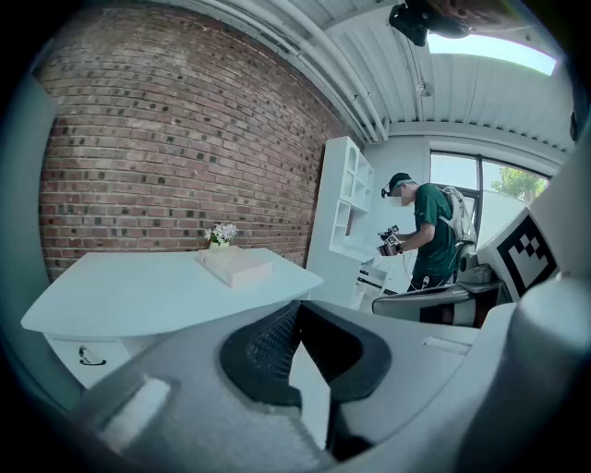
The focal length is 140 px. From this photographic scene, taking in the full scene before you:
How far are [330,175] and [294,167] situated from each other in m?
0.375

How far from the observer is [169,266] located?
0.509m

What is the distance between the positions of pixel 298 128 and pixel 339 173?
0.564 metres

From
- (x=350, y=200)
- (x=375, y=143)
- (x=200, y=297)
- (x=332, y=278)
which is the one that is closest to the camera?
(x=200, y=297)

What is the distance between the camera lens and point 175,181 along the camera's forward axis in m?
0.603

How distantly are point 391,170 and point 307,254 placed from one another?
75.19 inches

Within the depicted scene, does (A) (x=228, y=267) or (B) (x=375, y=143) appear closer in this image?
(A) (x=228, y=267)

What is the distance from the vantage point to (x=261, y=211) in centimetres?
105.5

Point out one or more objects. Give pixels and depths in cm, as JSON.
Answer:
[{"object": "folder", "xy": [235, 265], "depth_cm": 55.5}]

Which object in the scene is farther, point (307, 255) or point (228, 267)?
point (307, 255)

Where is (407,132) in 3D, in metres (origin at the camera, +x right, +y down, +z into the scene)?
(1.776, -1.636, 1.576)

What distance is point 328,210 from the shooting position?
1.320m

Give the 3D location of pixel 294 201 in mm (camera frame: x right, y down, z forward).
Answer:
(-25, -304, 1273)

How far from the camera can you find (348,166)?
4.096 ft

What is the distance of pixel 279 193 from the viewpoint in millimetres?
1133

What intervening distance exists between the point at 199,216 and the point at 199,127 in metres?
0.545

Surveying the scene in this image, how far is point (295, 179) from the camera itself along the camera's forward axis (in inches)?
47.96

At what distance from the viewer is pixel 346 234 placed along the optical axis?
205.7cm
